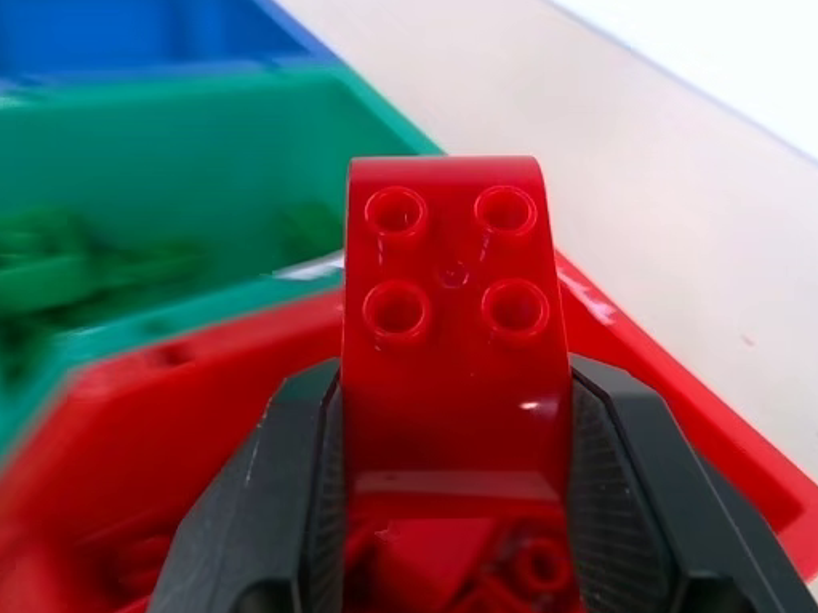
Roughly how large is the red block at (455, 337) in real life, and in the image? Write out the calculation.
Real span ~ 5.3 cm
Edges: (455, 157), (455, 514)
Span in the image = 514 - 157 = 357 px
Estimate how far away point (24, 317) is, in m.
0.204
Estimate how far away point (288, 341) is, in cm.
15.3
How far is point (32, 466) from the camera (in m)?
0.138
